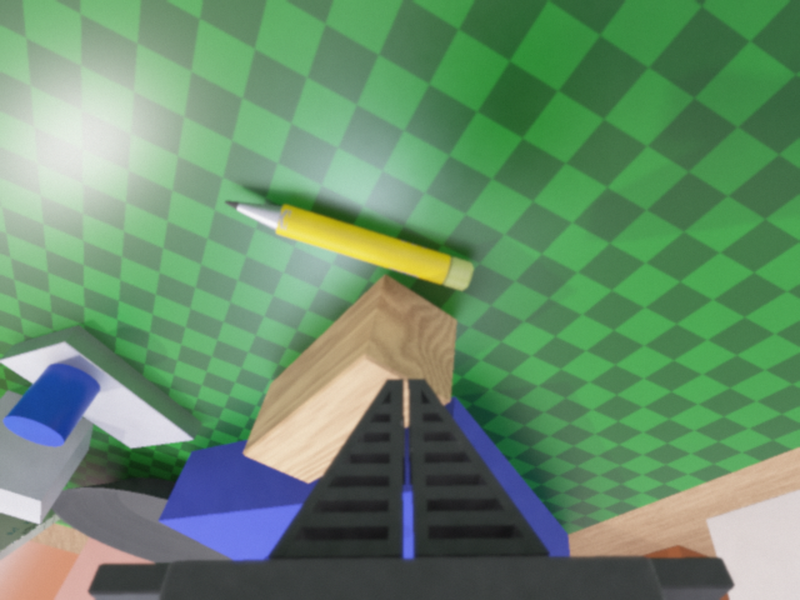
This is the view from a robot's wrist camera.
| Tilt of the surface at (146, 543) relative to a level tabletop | 33 deg |
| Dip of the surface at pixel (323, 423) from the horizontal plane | 0 deg |
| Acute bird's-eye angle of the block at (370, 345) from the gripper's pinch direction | 53 deg |
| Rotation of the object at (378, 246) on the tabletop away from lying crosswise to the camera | 16 deg |
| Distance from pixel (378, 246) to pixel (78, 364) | 18 centimeters |
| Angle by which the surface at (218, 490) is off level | 90 deg |
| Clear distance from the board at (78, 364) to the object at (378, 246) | 13 centimeters |
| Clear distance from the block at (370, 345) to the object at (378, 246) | 1 centimeter |
